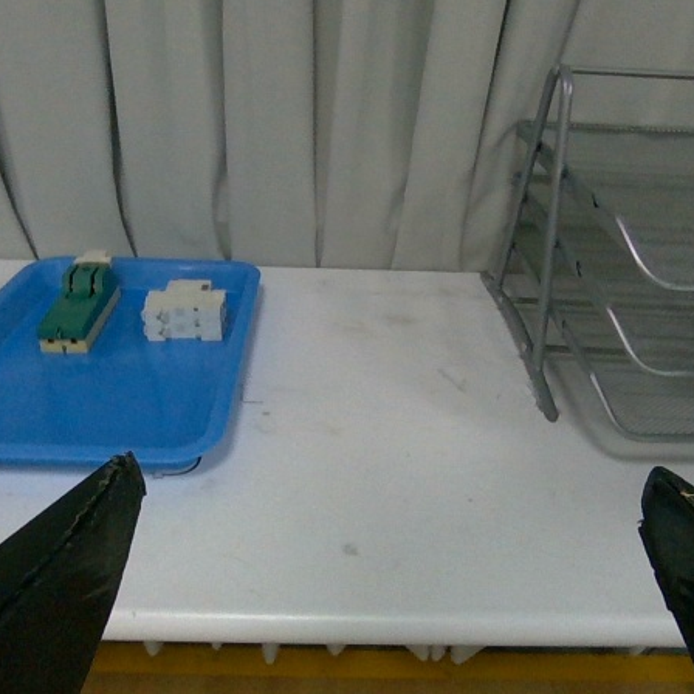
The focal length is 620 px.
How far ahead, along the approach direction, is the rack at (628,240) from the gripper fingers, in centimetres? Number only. 29.0
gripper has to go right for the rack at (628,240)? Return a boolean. True
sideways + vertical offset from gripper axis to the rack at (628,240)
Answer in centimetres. 18.4 to the right and 7.6 down
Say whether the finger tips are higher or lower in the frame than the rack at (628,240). Lower
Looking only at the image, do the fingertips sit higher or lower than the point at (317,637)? Higher
